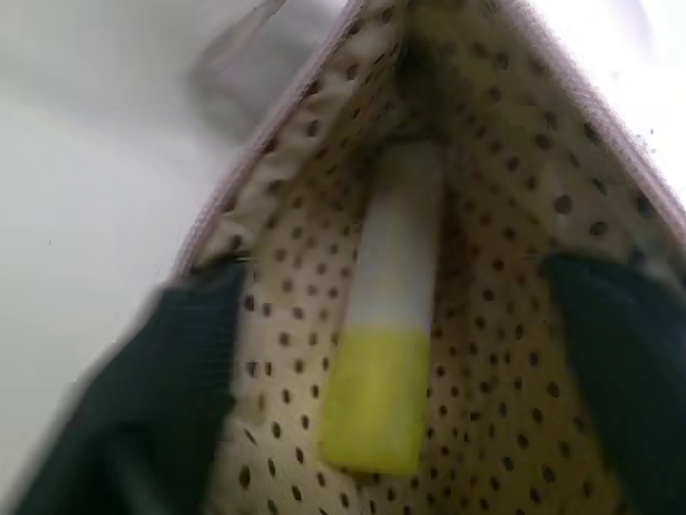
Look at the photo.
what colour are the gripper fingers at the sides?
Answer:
they're a very dark colour, close to black.
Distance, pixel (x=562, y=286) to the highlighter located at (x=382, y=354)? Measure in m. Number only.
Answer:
0.046
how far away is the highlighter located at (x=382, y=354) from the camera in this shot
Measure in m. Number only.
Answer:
0.119
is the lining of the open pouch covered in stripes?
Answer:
no, the lining has dark dots on it, not stripes.
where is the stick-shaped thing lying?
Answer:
it's lying inside the open pouch.
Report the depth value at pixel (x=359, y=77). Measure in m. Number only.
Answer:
0.096
